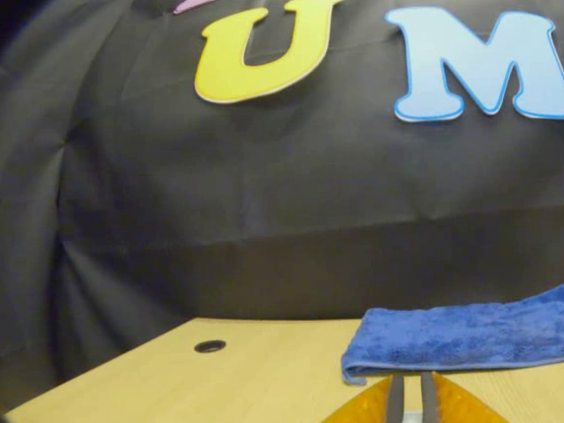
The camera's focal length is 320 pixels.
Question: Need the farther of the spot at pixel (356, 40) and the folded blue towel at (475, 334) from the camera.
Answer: spot at pixel (356, 40)

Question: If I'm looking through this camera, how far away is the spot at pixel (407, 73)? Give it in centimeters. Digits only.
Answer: 49.6

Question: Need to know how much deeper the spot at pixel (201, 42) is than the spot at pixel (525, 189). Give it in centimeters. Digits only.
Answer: 27.2

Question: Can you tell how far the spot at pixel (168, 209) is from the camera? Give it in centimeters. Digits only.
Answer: 67.3

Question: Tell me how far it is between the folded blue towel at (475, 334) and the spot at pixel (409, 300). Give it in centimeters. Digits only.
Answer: 19.3

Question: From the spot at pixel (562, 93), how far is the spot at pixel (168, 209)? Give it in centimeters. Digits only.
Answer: 84.7

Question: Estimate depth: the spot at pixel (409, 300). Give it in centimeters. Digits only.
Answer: 49.9

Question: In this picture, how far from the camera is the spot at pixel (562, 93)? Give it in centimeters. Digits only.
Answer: 38.0

